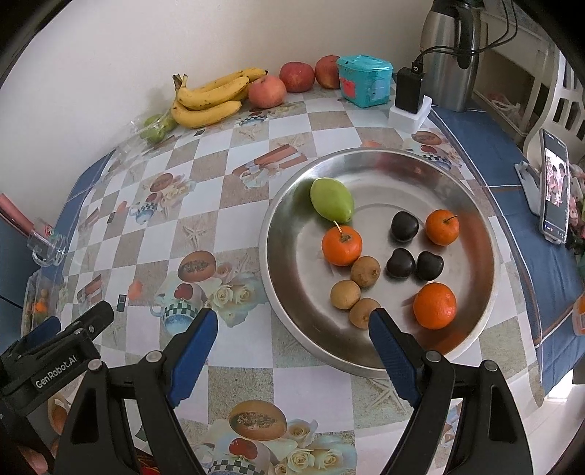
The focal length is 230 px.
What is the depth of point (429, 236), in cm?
18.9
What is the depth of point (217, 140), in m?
0.336
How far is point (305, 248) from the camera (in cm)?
21.8
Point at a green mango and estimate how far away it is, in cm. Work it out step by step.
Position in the image: (332, 200)
Edge pixels: (310, 193), (354, 206)
Size in the image = sqrt((354 - 310)^2 + (206 - 193)^2) = 46 px
Physical size ≈ 4.4 cm
Depth = focal length * physical size / size in the image = 230 * 4.4 / 46 = 22.0 cm
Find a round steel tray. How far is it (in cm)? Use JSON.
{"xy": [387, 182], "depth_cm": 23.2}
